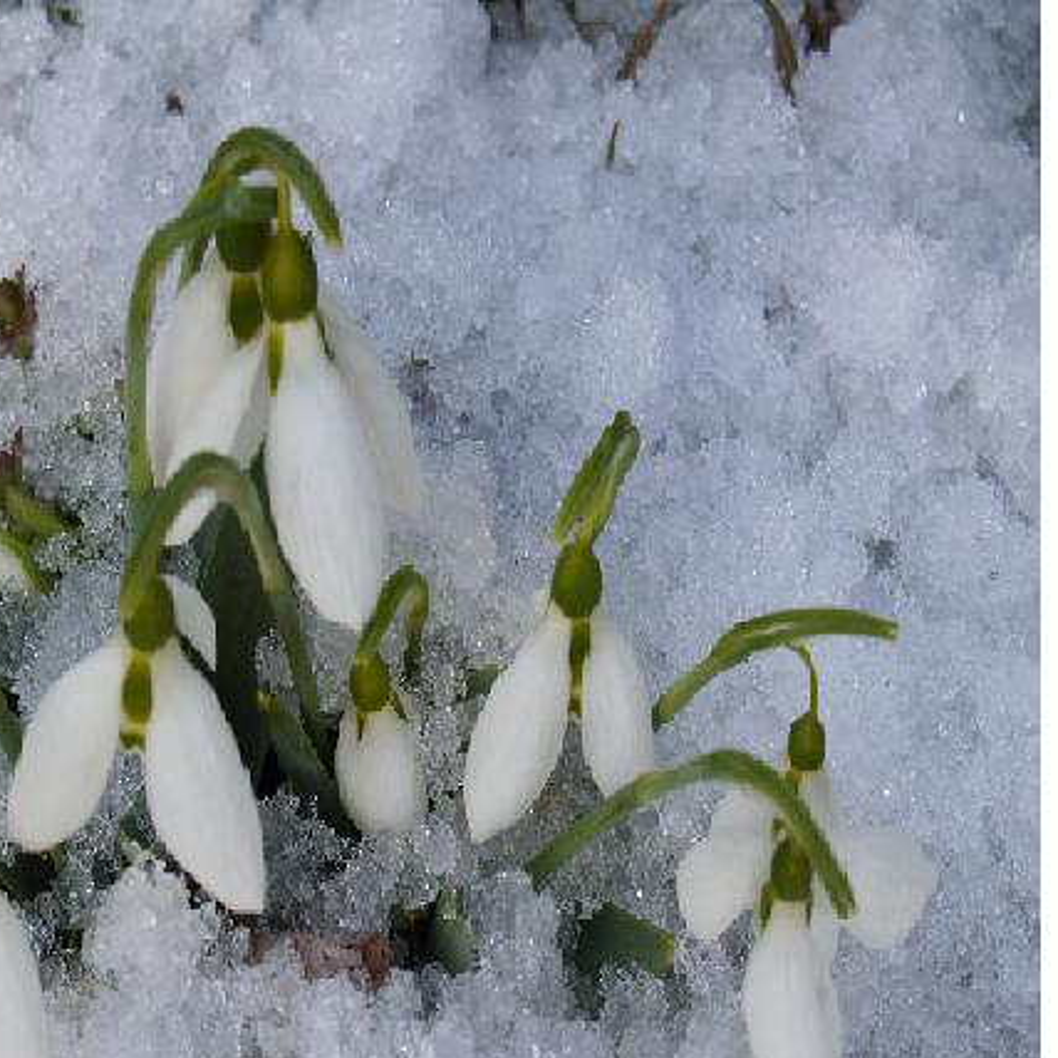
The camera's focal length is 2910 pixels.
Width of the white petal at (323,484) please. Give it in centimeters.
0.7 cm.
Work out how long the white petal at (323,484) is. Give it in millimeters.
22 mm.
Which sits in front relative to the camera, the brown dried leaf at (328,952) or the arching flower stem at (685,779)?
The arching flower stem.
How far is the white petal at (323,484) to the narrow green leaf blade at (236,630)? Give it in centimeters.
3.8 cm.
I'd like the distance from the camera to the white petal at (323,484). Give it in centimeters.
20.3 cm.
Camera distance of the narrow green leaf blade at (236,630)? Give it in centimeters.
23.9 cm.
